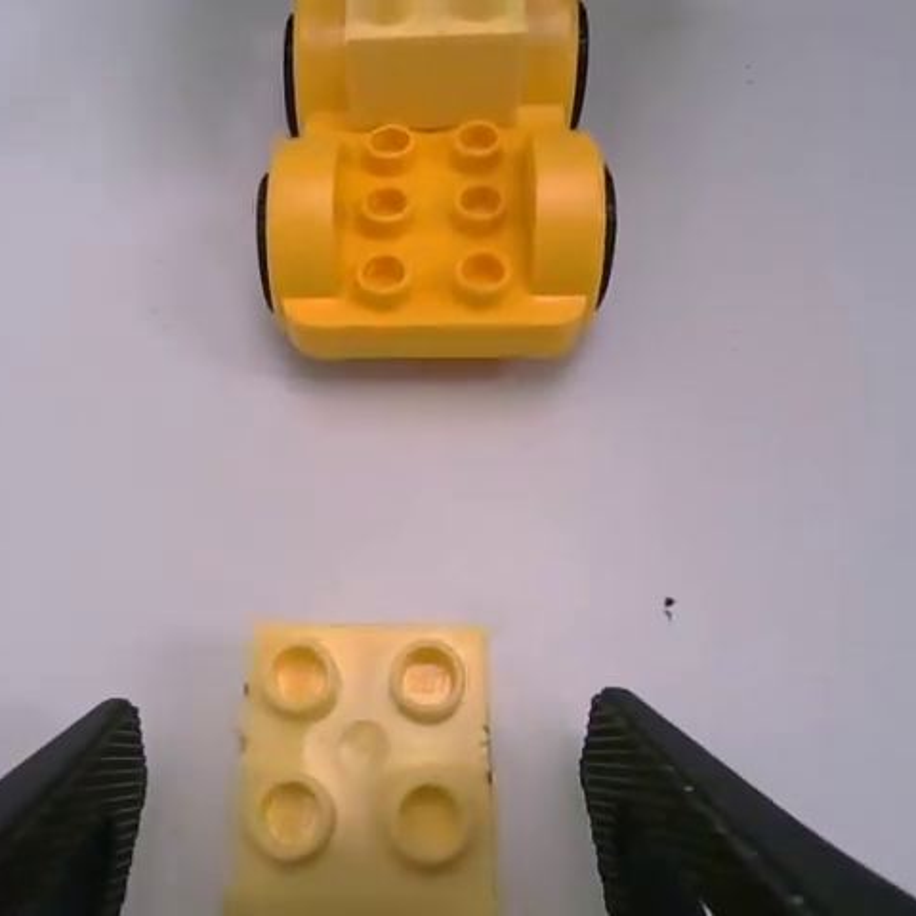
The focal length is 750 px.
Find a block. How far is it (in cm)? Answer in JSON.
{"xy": [365, 762], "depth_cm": 9.2}
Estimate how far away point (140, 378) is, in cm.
14.7
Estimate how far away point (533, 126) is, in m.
0.140
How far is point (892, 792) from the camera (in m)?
0.105
